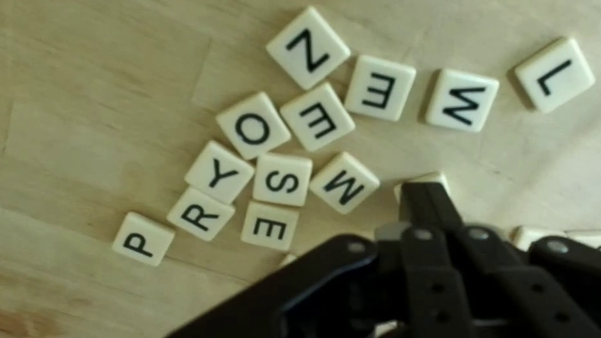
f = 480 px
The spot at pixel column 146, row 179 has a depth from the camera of 17.4 centimeters.
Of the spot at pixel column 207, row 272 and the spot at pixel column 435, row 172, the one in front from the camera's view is the spot at pixel column 435, row 172.
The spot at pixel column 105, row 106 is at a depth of 16.0 centimeters.
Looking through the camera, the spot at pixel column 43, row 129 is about 16.5 centimeters away.
